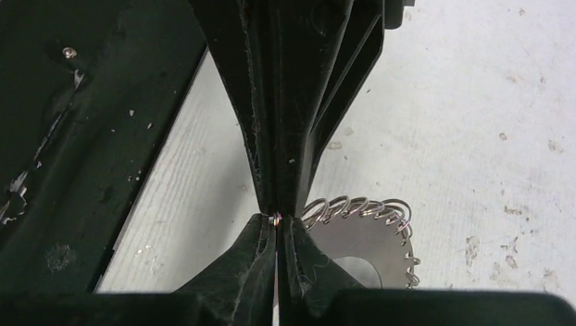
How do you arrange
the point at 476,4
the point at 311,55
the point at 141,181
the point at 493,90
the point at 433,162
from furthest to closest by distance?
the point at 476,4
the point at 493,90
the point at 433,162
the point at 141,181
the point at 311,55

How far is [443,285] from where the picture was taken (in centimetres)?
27.1

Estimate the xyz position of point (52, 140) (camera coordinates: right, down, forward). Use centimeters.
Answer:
(-14.7, -1.4, 24.7)

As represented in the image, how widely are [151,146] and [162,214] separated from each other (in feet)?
0.150

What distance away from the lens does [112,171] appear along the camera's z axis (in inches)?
9.83

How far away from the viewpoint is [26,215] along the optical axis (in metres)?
0.230

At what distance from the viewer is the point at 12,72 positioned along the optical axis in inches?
10.05

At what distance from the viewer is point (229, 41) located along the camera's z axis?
11.2 cm

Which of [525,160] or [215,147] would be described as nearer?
[215,147]

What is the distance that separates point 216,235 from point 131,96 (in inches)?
4.30

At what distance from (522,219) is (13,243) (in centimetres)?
34.4

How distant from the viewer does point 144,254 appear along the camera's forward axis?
0.780ft

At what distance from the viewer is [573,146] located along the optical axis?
33.7 centimetres

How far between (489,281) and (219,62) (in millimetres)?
255

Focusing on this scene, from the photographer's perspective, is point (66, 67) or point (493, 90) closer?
point (66, 67)

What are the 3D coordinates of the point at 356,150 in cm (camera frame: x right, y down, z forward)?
(4.9, -0.9, 29.2)

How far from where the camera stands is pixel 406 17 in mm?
345

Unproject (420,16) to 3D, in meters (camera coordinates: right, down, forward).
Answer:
(0.114, -0.125, 0.349)

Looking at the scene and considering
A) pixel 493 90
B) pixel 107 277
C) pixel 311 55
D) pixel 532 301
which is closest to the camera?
pixel 532 301

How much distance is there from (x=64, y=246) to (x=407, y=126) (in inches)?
9.73

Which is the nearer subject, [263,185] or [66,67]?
[263,185]

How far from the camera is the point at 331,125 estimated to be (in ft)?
0.516

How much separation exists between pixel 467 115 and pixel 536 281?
5.28 inches
